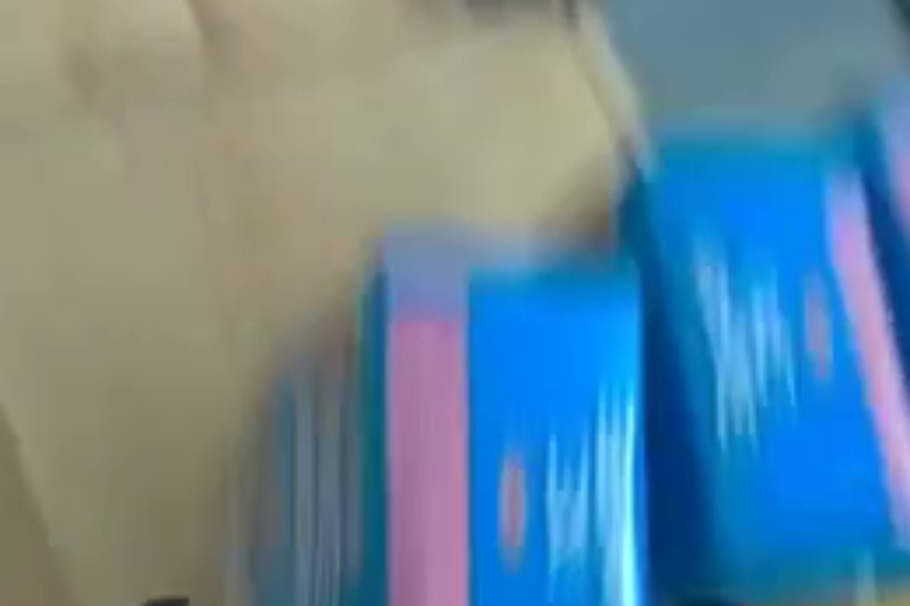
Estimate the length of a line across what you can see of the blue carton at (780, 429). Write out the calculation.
Physical size ~ 7.7 cm
Edges: (749, 143), (799, 596)
Size in the image = sqrt((799 - 749)**2 + (596 - 143)**2) = 456 px
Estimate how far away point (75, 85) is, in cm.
34.3
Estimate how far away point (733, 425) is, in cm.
17.3
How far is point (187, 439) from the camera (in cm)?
28.0
